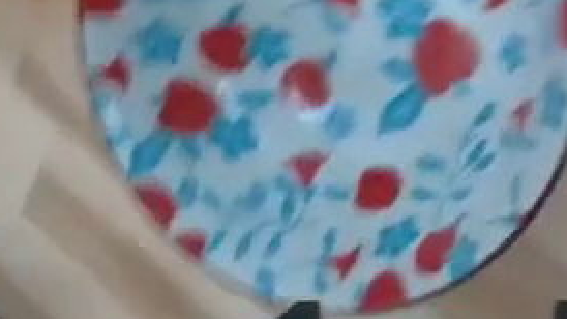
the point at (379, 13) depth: 187 mm
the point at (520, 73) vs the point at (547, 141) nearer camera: the point at (547, 141)
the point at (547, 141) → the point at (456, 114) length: 45 mm
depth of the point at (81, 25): 174 mm
